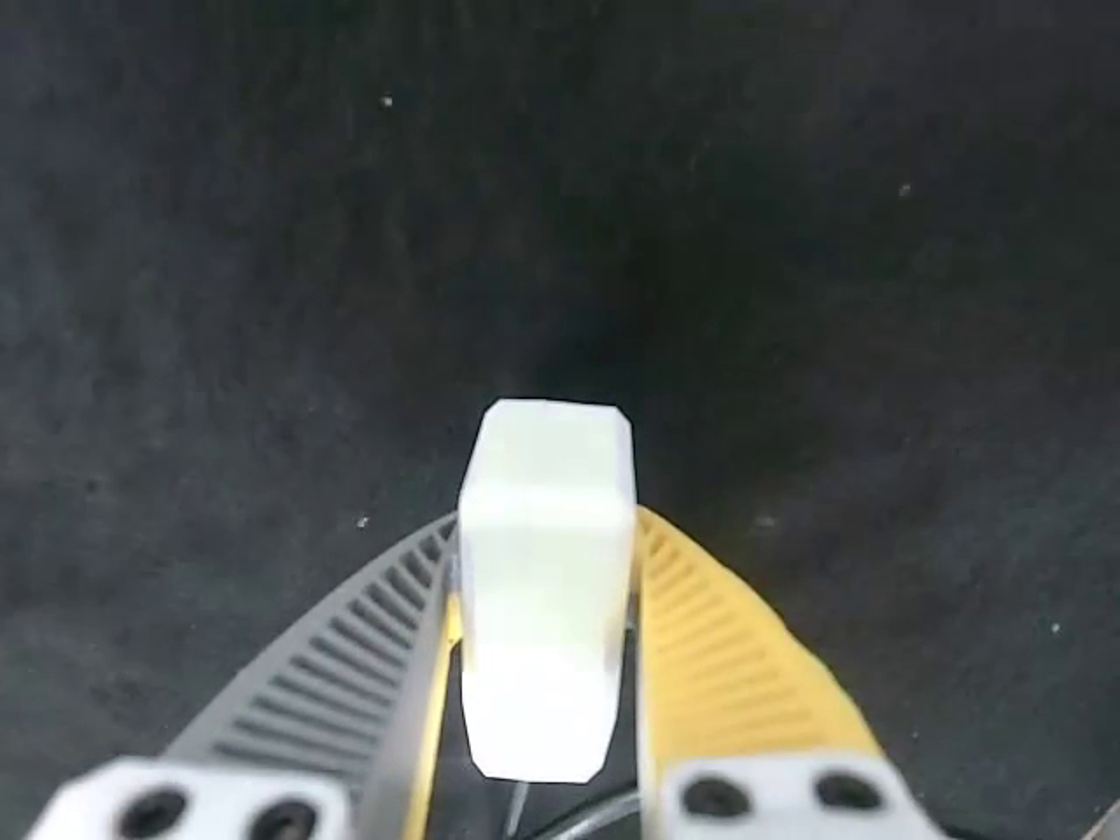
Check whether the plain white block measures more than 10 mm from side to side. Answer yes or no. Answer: Yes.
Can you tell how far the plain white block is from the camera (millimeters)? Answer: About 106 mm.
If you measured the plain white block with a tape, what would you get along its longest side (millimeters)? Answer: About 58 mm.
